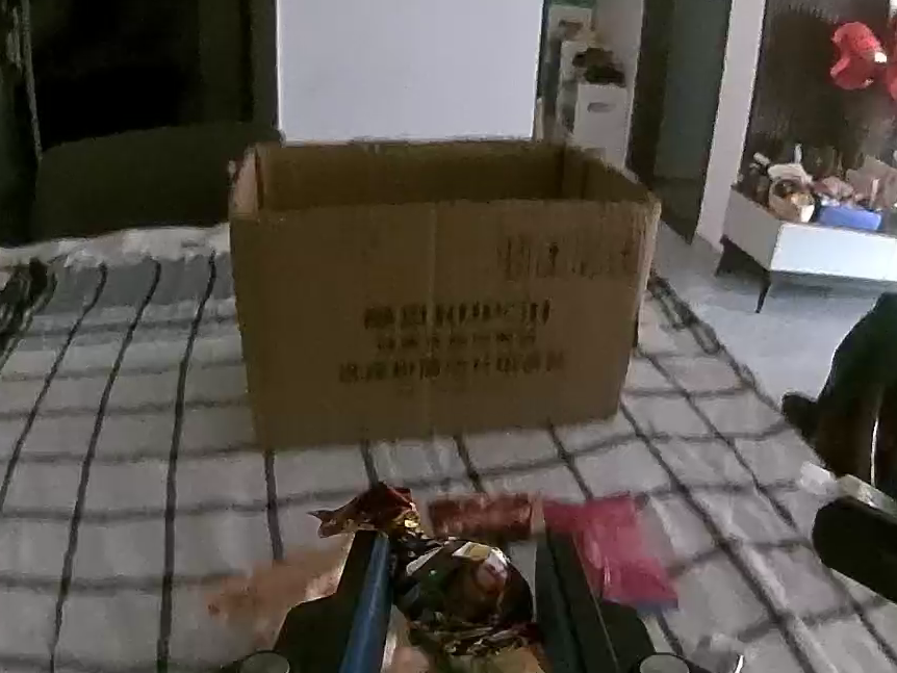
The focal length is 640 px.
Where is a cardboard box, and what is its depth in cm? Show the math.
Position in the image: (415, 289)
Edges: (237, 298), (647, 274)
Size in the image = √((647 - 237)² + (298 - 274)²) = 411 px
Actual size ≈ 22.6 cm
Distance from the camera = focal length × actual size / size in the image = 640 × 22.6 / 411 = 35.2 cm
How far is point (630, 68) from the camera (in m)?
3.250
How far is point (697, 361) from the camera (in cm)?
49.0
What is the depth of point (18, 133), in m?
1.297
